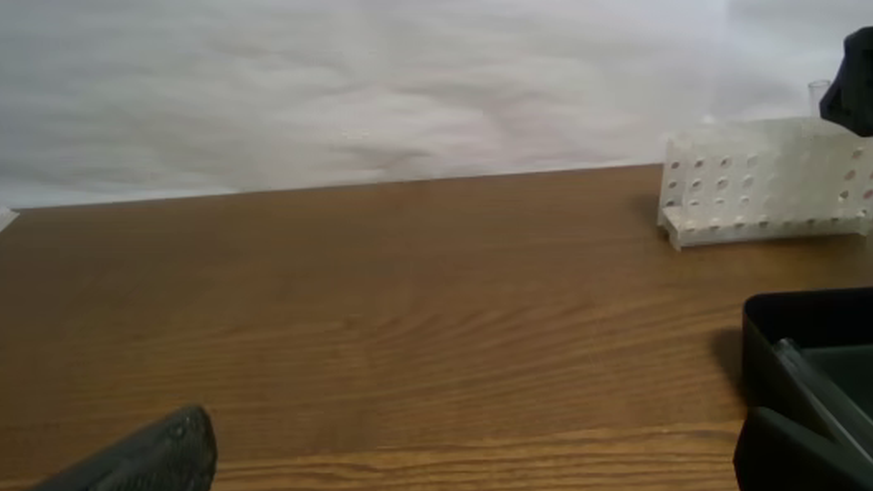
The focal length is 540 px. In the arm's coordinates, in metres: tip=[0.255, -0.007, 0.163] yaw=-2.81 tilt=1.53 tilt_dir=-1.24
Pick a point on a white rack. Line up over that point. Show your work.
White rack: at (774, 177)
Spot straight below the gripper: below the image
Error right in the image ≈ 0.225 m
Error up in the image ≈ 0.364 m
Image right, in the arm's axes = (cos(yaw), sin(yaw)) = (cos(-2.81), sin(-2.81)) = (-0.946, -0.326)
Image up, in the arm's axes = (-sin(yaw), cos(yaw)) = (0.326, -0.946)
Move = error right × image right + error up × image up = 0.225 × (-0.946, -0.326) + 0.364 × (0.326, -0.946) = (-0.094, -0.418) m
Goal = tip + move = (0.255, -0.007) + (-0.094, -0.418) = (0.161, -0.425) m
Length of the move = √((-0.094)² + (-0.418)²) = 0.428 m
Already lined up (within 0.02 m)? 0.428 ≥ 0.02, so no
